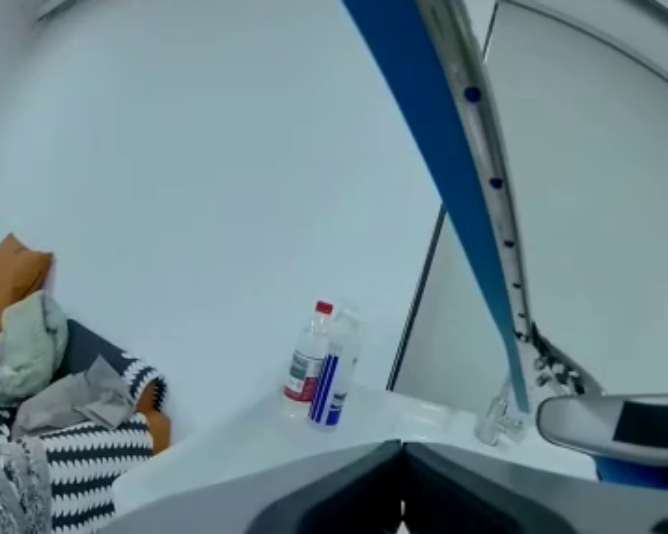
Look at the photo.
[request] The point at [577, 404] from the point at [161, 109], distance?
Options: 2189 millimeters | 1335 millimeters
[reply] 1335 millimeters
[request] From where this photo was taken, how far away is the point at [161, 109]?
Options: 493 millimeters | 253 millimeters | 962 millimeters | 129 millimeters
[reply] 962 millimeters
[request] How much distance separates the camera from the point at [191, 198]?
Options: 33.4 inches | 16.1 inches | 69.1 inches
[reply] 33.4 inches
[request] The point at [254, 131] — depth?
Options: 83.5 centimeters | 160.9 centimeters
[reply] 83.5 centimeters
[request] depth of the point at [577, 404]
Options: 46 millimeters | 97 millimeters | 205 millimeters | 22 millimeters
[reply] 97 millimeters
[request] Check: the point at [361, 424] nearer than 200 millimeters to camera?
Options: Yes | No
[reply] No
